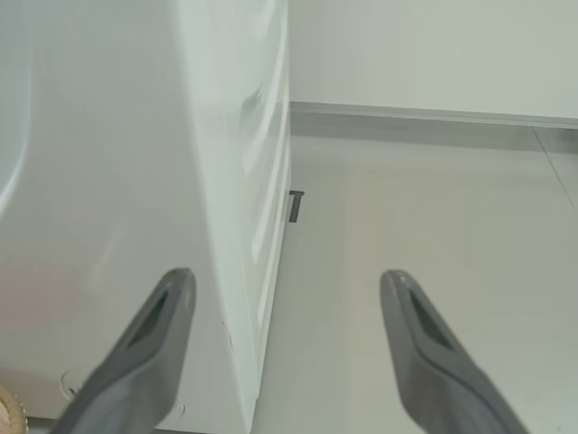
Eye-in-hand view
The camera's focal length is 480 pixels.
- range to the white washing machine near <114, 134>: 24.0 cm.
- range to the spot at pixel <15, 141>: 25.9 cm.
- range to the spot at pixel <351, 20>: 77.0 cm.
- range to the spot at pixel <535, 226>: 71.5 cm.
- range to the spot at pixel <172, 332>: 8.8 cm.
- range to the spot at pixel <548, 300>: 59.2 cm.
